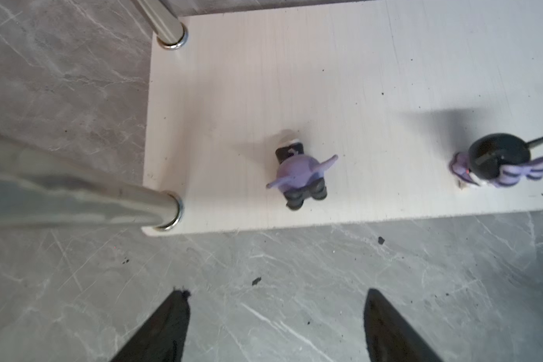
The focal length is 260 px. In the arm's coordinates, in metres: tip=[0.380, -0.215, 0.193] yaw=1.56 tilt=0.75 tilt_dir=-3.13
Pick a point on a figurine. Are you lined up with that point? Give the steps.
Figurine: pixel (299, 182)
Where the gripper would land if lowered vertically: (276, 262)
Offset right in the picture ≈ 0.017 m
Offset up in the picture ≈ 0.057 m
Picture right, in the arm's axes = (cos(yaw), sin(yaw)) = (cos(1.56), sin(1.56)) = (0.011, 1.000)
Picture up, in the arm's axes = (-sin(yaw), cos(yaw)) = (-1.000, 0.011)
Move = offset right * picture right + offset up * picture up = 0.017 * (0.011, 1.000) + 0.057 * (-1.000, 0.011) = (-0.057, 0.018) m
Target = tip + move = (0.380, -0.215) + (-0.057, 0.018) = (0.323, -0.197) m
Distance to move = sqrt((-0.057)^2 + 0.018^2) = 0.060 m
Lined up (within 0.02 m)? 0.060 >= 0.02, so no
